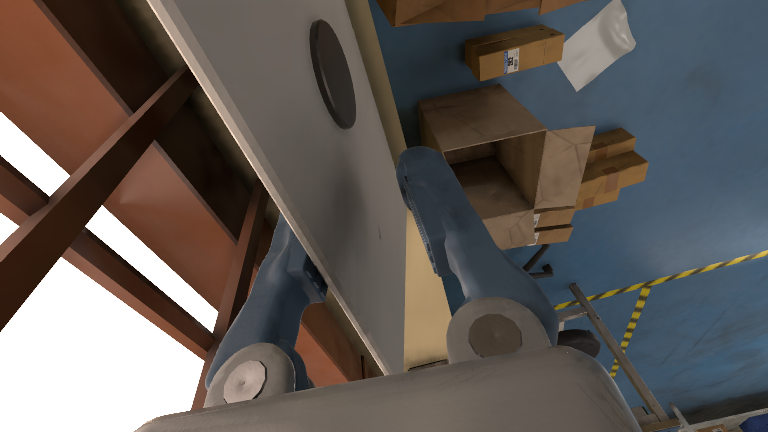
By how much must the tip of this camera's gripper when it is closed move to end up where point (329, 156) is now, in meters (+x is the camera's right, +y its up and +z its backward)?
(-0.012, 0.009, 0.017)

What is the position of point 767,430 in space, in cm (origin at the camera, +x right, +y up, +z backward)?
(410.6, -229.6, -369.7)

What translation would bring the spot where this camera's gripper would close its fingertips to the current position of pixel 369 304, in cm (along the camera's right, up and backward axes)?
(0.0, -4.1, 0.1)

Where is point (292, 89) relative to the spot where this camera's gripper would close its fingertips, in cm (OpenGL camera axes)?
(-1.8, 2.2, 3.5)

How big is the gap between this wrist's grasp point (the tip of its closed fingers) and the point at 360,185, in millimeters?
12

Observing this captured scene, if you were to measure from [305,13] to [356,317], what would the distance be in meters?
0.095

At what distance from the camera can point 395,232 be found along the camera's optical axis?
185 mm

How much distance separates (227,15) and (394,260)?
5.03 inches

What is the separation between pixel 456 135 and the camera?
1.013 m

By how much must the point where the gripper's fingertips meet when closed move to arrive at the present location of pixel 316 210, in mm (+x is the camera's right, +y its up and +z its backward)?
(-12, -8, 32)

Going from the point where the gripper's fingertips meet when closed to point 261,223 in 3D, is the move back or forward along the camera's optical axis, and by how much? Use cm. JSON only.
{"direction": "forward", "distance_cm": 6.6}

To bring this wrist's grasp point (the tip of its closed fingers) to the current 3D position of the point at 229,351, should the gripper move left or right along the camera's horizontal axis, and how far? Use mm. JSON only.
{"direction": "left", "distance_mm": 30}

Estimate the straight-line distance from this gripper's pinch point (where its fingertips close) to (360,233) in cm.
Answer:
1.6

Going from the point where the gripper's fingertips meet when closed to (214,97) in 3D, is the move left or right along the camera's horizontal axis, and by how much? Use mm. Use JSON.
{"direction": "left", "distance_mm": 25}

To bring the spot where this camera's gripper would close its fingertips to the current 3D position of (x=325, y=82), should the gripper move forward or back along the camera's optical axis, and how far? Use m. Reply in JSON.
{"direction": "back", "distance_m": 0.018}

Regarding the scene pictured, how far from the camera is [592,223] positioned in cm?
177.2

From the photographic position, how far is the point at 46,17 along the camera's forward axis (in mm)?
114

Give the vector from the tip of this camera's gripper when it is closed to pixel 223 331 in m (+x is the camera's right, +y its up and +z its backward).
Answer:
(-0.056, -0.054, -0.009)

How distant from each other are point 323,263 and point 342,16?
112 mm

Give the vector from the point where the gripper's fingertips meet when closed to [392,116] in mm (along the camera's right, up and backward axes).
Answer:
(10, 47, -75)
